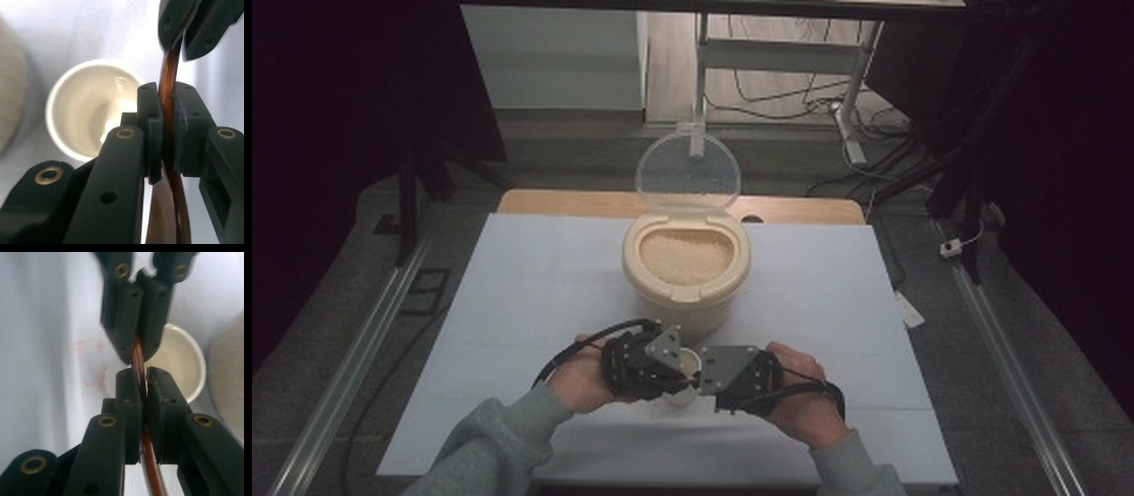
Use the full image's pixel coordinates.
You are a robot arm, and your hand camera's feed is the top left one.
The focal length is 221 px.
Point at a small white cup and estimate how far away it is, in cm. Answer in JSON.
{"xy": [91, 107], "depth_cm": 17.3}
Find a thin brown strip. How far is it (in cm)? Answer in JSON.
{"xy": [167, 76], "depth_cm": 8.5}
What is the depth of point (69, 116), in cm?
14.1
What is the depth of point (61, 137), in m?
0.126
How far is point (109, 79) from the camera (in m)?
0.149
